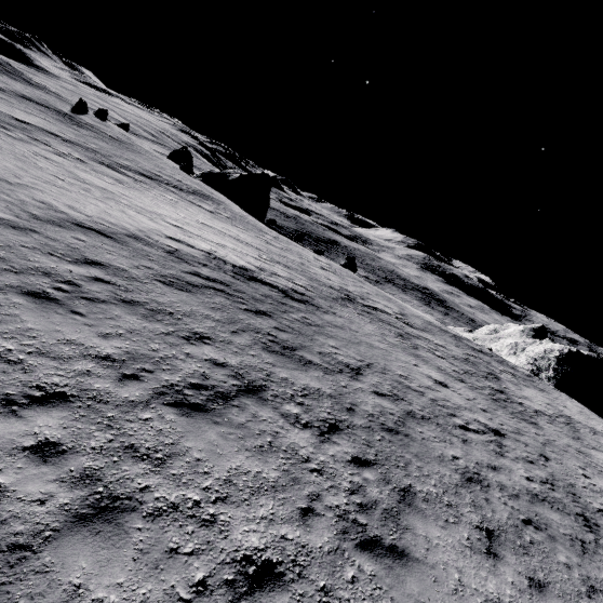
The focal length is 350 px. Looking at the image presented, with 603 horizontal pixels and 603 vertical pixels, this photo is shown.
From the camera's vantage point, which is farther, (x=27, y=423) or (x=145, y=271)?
(x=145, y=271)

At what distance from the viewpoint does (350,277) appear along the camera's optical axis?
31.7 m

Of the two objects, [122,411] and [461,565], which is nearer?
[122,411]

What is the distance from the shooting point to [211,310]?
11359 mm

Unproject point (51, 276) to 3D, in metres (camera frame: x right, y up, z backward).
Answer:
(-6.13, 0.64, -8.73)

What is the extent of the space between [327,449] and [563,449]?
14.7m

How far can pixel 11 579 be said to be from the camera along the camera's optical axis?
3.63m

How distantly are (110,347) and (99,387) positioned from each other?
129 centimetres

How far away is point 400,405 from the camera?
464 inches

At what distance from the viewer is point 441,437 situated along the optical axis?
36.5ft

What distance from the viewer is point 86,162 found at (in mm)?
22253

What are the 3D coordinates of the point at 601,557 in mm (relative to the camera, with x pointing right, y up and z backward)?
(8021, -6802, -9235)

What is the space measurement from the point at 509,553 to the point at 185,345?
8683 millimetres

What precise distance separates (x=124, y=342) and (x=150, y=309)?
1.92 m

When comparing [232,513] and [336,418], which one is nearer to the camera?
[232,513]

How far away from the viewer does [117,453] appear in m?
5.36

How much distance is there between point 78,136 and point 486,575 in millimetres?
37284

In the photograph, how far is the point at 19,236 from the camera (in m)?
9.76

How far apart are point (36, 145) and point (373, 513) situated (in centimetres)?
2470

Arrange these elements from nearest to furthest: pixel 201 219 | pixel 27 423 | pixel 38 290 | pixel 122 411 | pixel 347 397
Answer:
1. pixel 27 423
2. pixel 122 411
3. pixel 38 290
4. pixel 347 397
5. pixel 201 219

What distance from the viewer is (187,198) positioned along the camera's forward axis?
28219mm

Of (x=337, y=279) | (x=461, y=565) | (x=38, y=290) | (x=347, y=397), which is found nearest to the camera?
(x=461, y=565)

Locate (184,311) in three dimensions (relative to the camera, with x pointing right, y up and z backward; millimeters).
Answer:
(-3443, -282, -10395)
